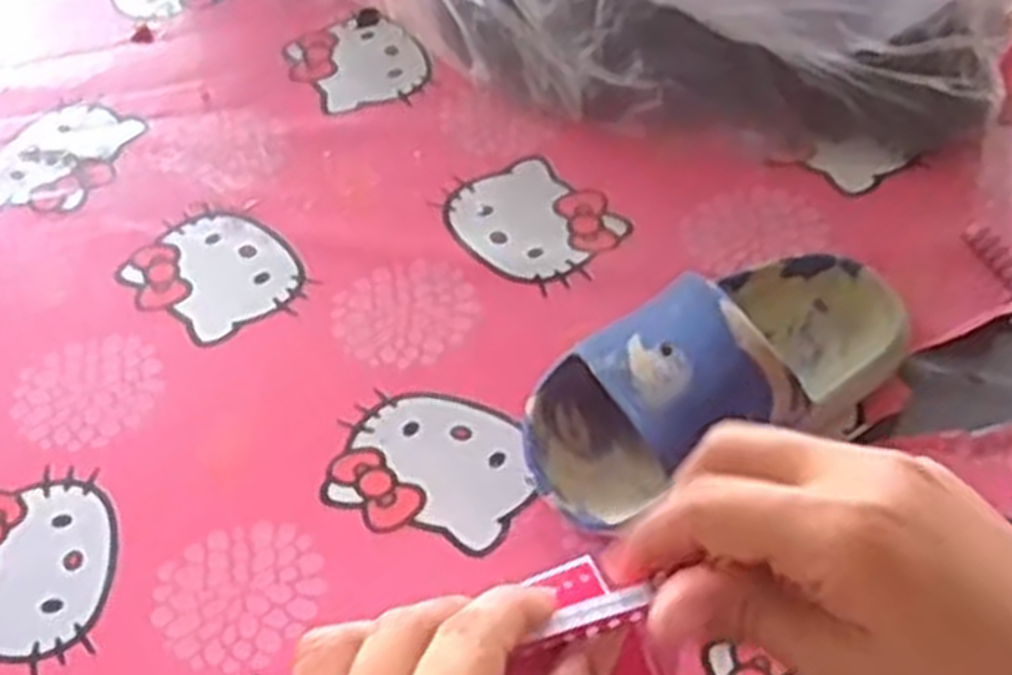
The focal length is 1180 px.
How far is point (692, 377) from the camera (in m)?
0.45
